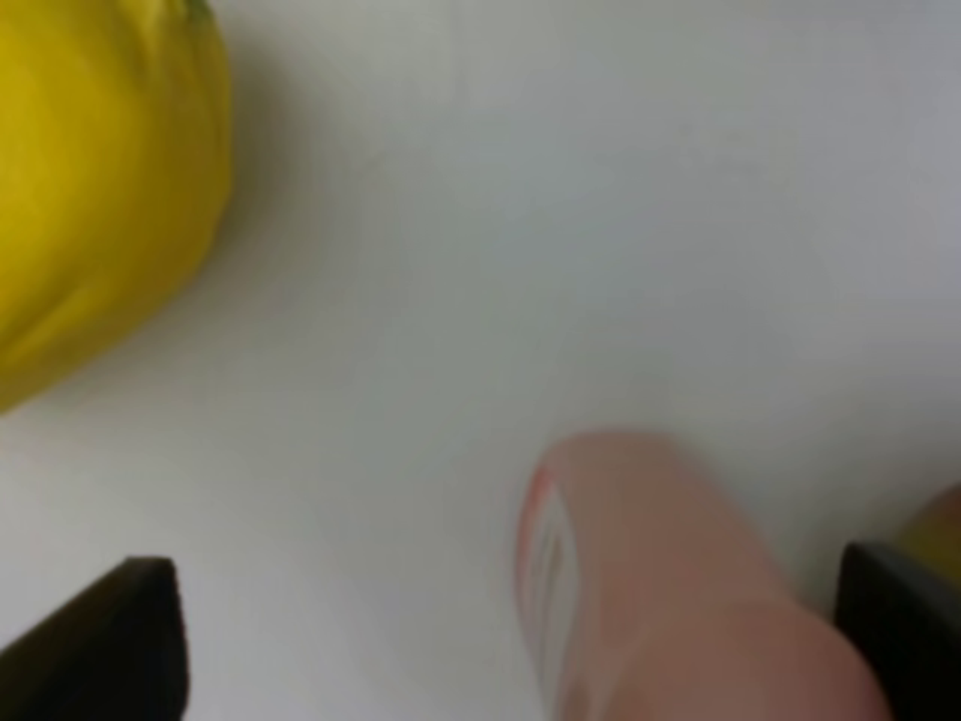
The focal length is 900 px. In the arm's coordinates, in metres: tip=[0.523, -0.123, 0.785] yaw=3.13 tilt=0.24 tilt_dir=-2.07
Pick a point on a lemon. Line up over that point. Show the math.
Lemon: pixel (114, 86)
Where the gripper would land: (469, 473)
Gap right in the image ≈ -0.047 m
Gap up in the image ≈ 0.066 m
Image right, in the arm's axes = (cos(yaw), sin(yaw)) = (cos(3.13), sin(3.13)) = (-1.000, 0.012)
Image up, in the arm's axes = (-sin(yaw), cos(yaw)) = (-0.012, -1.000)
Move = gap right · image right + gap up · image up = -0.047 · (-1.000, 0.012) + 0.066 · (-0.012, -1.000) = (0.046, -0.067) m
New position = tip + move = (0.523, -0.123) + (0.046, -0.067) = (0.569, -0.190) m
Distance to move = √(0.046² + (-0.067)²) = 0.081 m
Lined up to begin with (within 0.02 m)? 0.081 ≥ 0.02, so no
